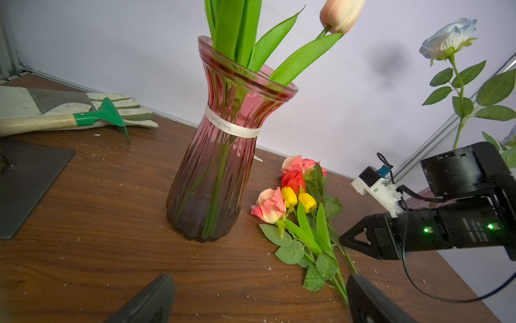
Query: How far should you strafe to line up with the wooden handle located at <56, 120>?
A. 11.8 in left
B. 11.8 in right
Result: A
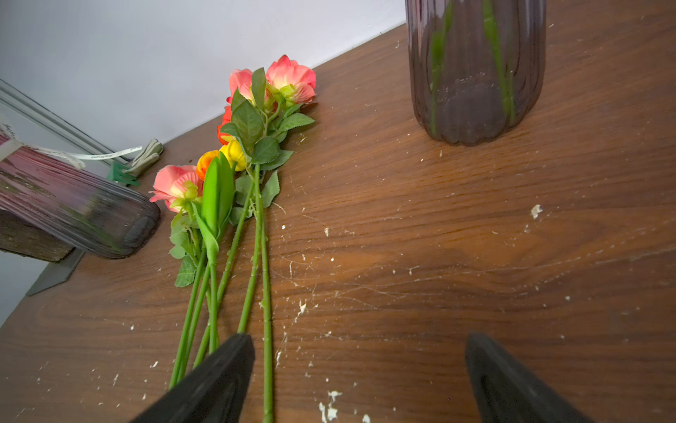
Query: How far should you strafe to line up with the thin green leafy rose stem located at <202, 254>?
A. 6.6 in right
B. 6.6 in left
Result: B
